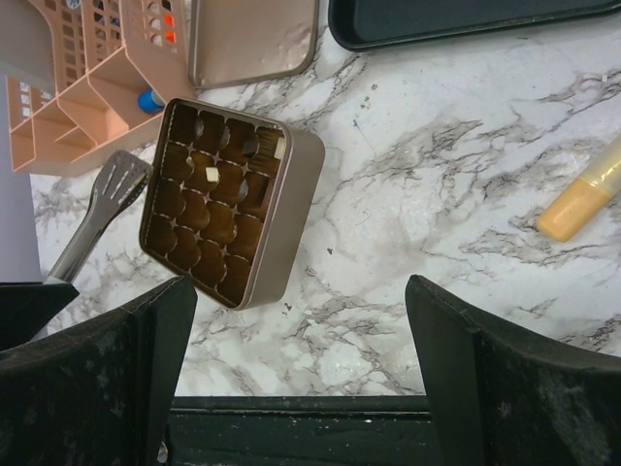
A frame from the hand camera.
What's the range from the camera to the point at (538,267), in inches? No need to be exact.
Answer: 11
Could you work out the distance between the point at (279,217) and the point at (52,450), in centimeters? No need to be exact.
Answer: 29
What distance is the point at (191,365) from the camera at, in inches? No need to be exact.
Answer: 19
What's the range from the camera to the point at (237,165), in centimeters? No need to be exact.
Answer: 38
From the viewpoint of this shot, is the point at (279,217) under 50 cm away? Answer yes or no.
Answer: yes
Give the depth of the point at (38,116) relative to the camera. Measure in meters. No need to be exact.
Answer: 0.53
